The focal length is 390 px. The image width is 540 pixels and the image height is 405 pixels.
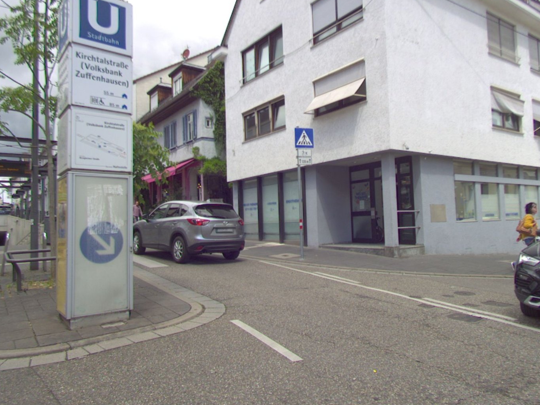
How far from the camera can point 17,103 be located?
8.26 metres

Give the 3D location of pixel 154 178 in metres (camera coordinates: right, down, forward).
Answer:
(-1.88, -0.38, 6.46)

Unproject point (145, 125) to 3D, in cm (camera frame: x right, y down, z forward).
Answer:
(-203, -122, 646)

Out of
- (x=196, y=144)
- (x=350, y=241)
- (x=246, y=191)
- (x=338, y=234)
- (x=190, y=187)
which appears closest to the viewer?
(x=350, y=241)

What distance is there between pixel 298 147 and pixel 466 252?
629 centimetres

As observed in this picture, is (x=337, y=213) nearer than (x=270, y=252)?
No

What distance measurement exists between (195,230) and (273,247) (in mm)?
4110

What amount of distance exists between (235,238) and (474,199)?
28.5 ft

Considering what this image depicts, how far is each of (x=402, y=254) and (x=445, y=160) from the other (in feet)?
12.3

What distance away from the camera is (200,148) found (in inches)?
805

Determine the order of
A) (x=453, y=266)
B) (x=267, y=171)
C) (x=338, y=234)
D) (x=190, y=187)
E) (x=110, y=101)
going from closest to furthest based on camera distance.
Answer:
(x=110, y=101) < (x=453, y=266) < (x=338, y=234) < (x=267, y=171) < (x=190, y=187)

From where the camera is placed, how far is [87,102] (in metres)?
4.81

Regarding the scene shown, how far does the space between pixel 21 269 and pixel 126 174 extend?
5.06m

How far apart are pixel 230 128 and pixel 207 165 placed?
2.88 m

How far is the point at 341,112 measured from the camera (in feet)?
39.5

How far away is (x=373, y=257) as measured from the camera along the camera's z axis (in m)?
10.5

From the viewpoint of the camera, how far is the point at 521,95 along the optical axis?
15.0 m

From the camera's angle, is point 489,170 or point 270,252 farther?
point 489,170

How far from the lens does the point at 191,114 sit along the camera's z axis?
831 inches

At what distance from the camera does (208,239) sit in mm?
9575

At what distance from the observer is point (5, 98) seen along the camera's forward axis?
325 inches

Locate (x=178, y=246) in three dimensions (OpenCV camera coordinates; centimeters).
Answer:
(-234, 110, 1018)

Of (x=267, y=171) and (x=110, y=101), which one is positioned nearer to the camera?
(x=110, y=101)
